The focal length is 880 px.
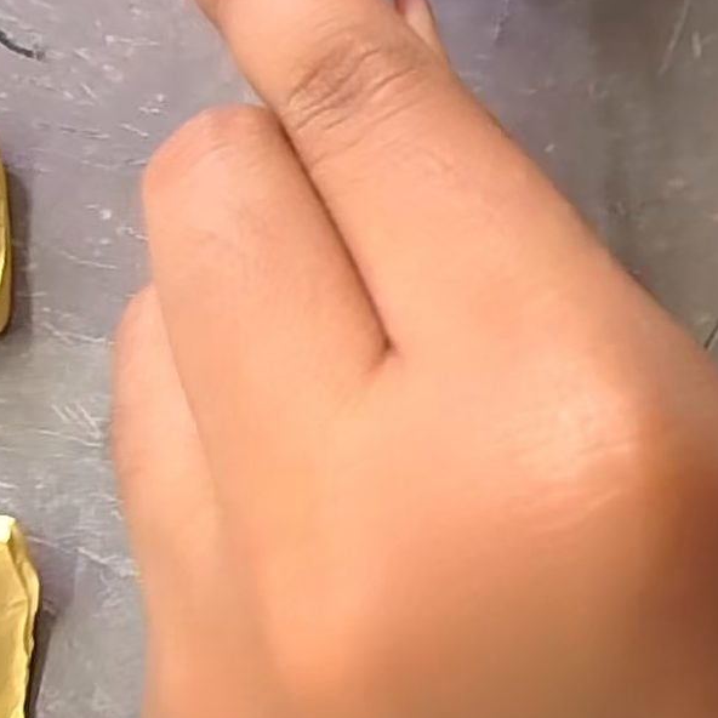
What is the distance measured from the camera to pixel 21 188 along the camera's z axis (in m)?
0.196

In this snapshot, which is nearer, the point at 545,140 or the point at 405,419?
the point at 405,419

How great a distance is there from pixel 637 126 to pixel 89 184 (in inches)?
5.01

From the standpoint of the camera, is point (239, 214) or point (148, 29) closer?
point (239, 214)

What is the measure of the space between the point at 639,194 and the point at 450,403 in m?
0.151

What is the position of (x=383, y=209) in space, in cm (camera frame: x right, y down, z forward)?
(0.2, -1.3, 7.5)

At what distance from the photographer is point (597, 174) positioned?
0.656 feet

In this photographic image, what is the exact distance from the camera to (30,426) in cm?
18.1

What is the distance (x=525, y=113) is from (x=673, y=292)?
53mm

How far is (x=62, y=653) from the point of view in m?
0.170

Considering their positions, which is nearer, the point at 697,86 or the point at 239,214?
the point at 239,214

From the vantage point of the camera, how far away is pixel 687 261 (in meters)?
0.195

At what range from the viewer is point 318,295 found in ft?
0.239

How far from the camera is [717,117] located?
205 mm

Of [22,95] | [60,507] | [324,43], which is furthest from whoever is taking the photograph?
[22,95]

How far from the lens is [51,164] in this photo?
19.8 centimetres

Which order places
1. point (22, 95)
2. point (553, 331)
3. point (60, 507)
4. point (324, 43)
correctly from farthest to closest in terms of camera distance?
point (22, 95) → point (60, 507) → point (324, 43) → point (553, 331)

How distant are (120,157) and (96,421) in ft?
0.203

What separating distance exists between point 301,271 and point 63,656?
0.126 m

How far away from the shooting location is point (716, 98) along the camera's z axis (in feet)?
0.676

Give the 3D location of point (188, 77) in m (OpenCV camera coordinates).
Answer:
(-0.041, -0.068, 0.204)

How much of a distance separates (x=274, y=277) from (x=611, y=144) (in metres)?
0.151

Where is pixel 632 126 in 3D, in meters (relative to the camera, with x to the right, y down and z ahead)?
(0.063, -0.054, 0.203)
